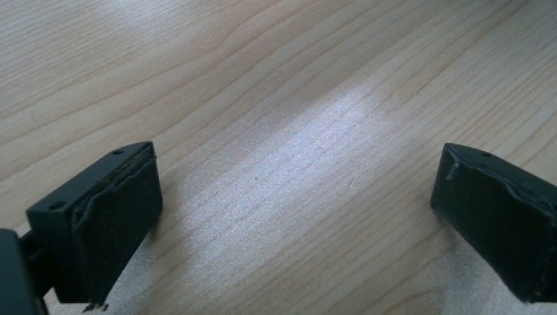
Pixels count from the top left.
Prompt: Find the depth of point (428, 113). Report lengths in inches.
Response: about 4.4 inches

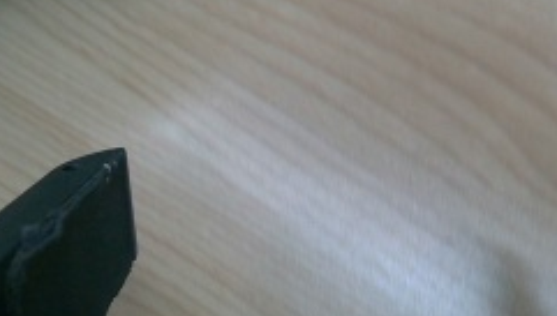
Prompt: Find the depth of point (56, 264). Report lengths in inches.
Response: about 2.7 inches

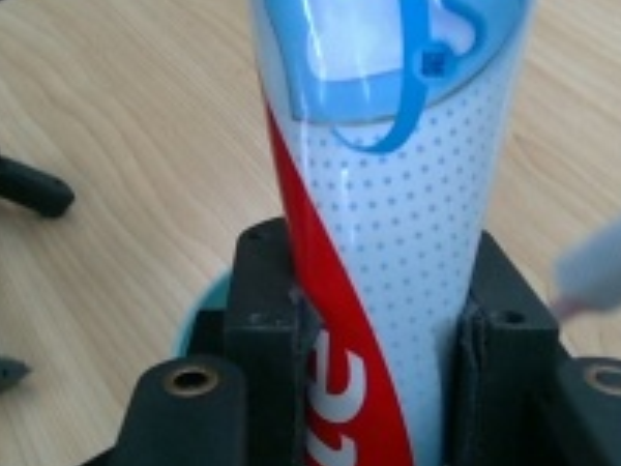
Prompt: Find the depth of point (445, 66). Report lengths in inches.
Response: about 2.7 inches

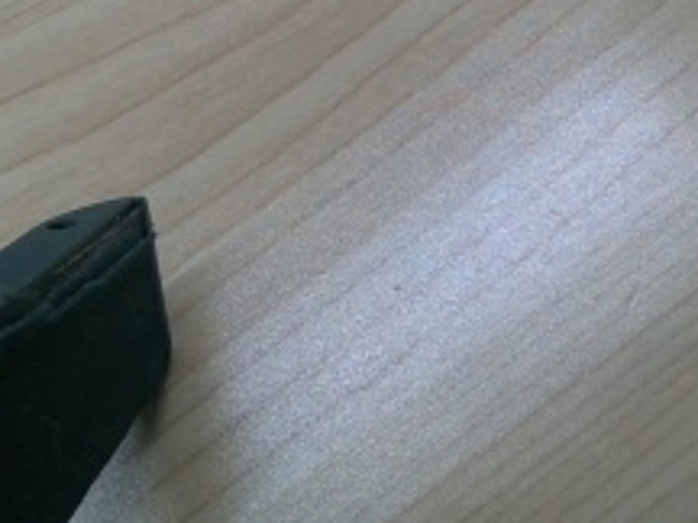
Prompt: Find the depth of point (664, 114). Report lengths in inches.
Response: about 4.1 inches

